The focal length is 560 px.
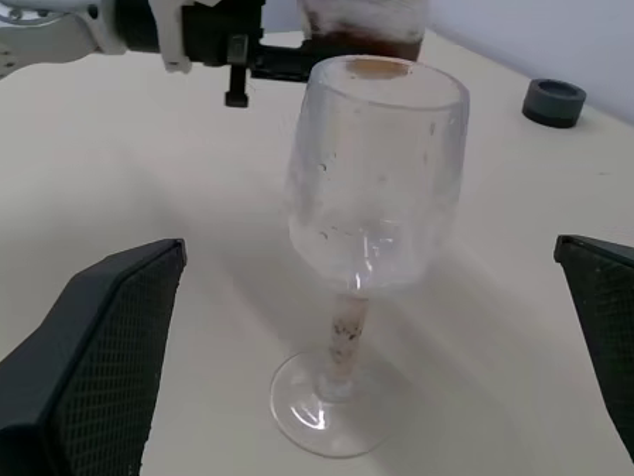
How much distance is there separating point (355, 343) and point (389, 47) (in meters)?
0.14

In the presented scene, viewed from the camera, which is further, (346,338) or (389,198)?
(346,338)

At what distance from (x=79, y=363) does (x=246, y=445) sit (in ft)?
0.72

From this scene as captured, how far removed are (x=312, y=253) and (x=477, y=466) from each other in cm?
14.1

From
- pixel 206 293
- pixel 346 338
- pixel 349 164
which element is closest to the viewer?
pixel 349 164

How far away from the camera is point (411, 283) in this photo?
0.22m

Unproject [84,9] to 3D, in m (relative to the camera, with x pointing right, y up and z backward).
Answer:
(-0.108, 0.106, -0.248)

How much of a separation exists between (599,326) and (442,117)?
10.7 centimetres

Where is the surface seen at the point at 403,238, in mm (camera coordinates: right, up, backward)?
(32, 0, -204)

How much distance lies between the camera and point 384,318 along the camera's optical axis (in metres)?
0.34

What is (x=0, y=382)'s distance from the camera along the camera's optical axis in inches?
2.45

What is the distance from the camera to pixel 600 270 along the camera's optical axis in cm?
9.0

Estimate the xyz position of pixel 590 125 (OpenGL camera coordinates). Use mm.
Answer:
(313, 129, -624)

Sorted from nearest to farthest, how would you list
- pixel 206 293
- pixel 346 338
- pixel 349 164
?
pixel 349 164
pixel 346 338
pixel 206 293

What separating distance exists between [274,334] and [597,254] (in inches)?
9.88

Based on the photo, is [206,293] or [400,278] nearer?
[400,278]

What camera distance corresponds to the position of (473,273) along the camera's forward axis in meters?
0.39

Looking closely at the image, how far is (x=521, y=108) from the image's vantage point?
644 mm

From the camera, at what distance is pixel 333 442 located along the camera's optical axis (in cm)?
27.2

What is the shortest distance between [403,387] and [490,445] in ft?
0.17

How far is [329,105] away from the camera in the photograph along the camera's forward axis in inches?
7.23

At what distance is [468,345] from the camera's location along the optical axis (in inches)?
13.15

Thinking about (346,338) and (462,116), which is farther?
(346,338)
